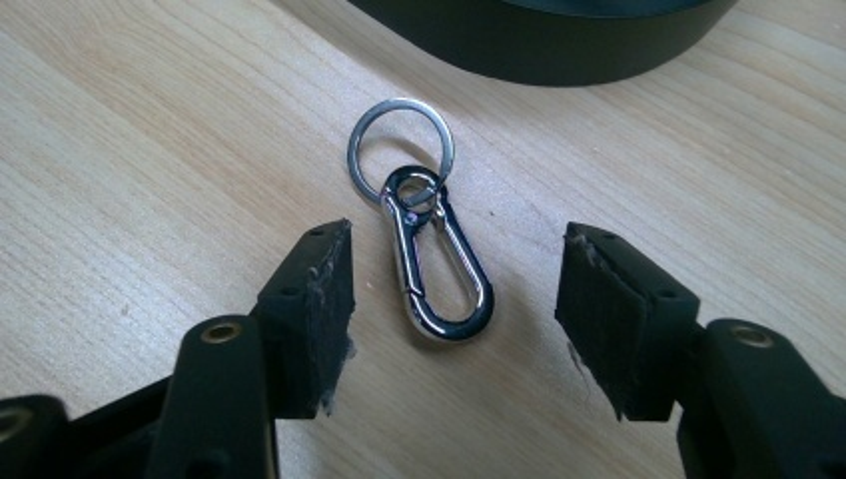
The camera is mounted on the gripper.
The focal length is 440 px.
Q: Sanity check: how long is the silver carabiner clip at pixel (410, 220) really (mm)?
A: End to end, the silver carabiner clip at pixel (410, 220) spans about 48 mm.
